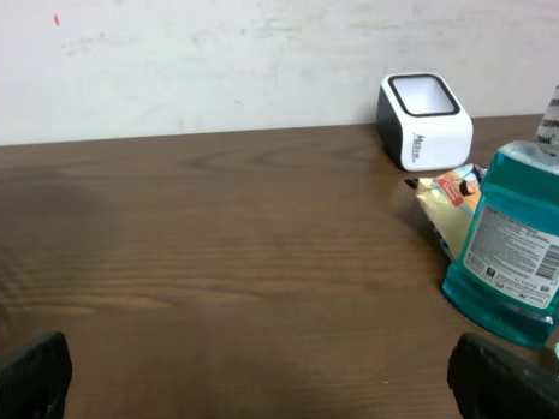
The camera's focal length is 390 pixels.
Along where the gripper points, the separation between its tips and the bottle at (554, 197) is 13.4 cm.
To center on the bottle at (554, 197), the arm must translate right.
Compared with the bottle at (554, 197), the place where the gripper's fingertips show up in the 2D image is lower.
